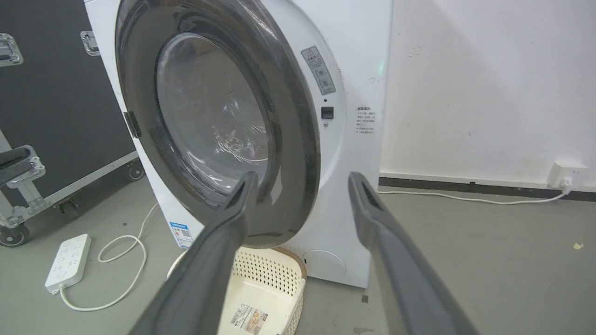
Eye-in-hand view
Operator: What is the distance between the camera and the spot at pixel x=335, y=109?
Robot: 40.7cm from the camera.
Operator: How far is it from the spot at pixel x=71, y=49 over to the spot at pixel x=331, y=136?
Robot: About 119.4cm, straight-line.
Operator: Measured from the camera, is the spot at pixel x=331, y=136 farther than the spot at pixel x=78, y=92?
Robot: No
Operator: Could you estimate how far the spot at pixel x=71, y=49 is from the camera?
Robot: That's 90.1cm.
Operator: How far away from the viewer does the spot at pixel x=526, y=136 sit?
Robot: The spot at pixel x=526, y=136 sits about 77.3cm away.
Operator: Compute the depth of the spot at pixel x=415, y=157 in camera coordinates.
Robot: Around 92.8cm.
